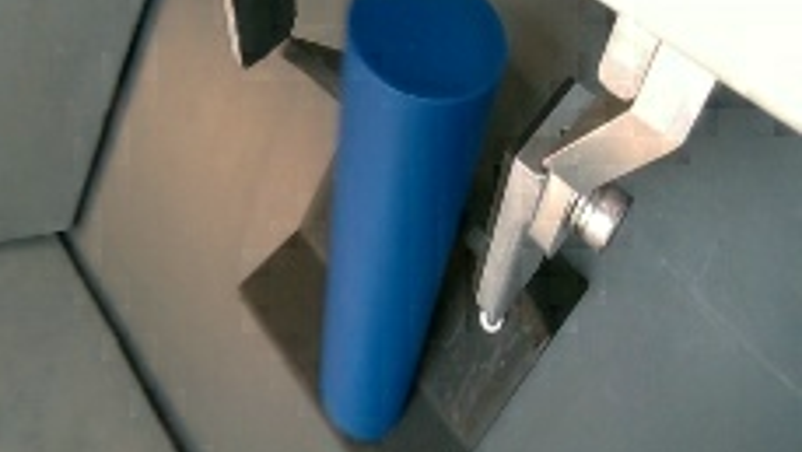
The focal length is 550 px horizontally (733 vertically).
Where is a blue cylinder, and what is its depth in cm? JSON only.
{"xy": [425, 54], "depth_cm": 13.0}
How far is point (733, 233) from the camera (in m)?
0.194
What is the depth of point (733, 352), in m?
0.197
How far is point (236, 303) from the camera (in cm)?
32.4
